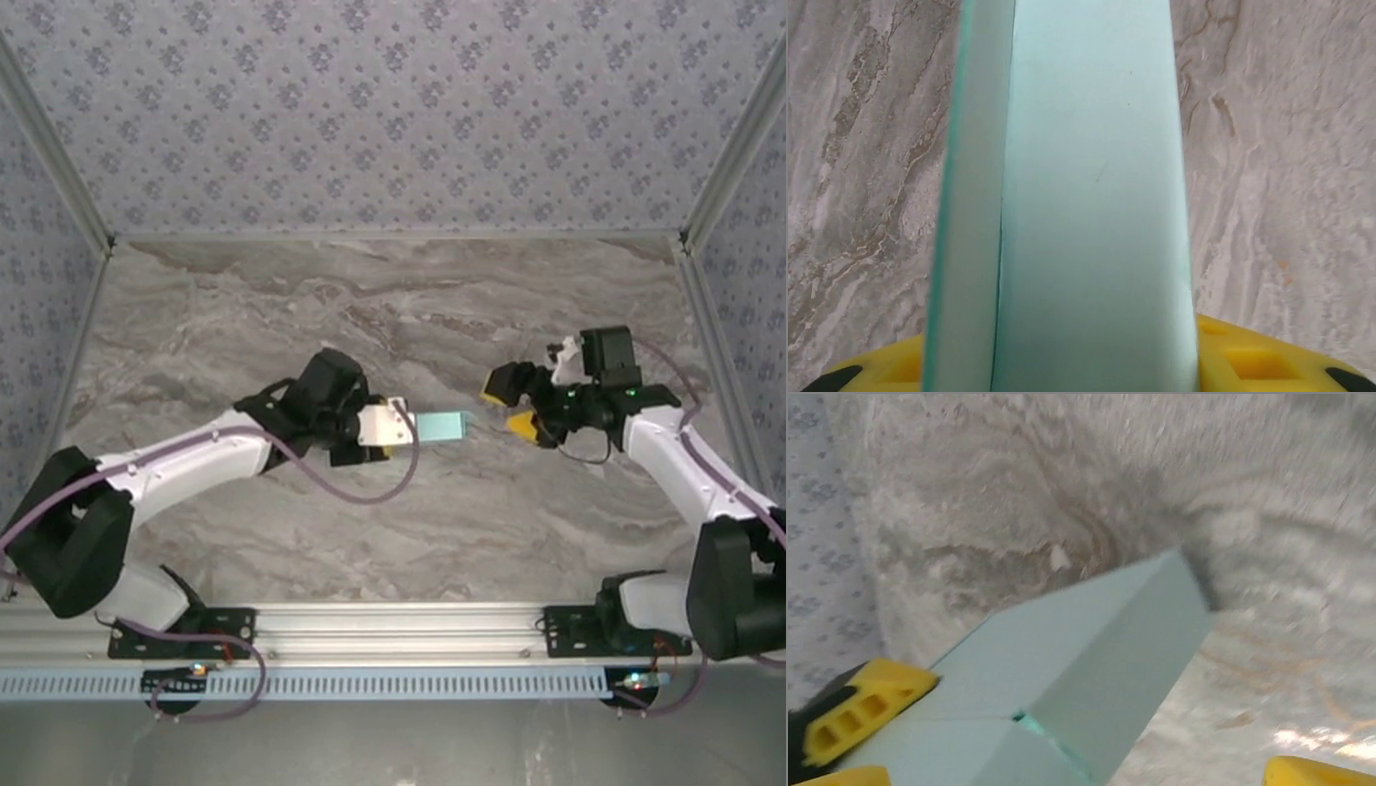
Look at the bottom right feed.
forward gap from the fingertips along the approach axis to the paper box at <1057, 677> (inches): 2
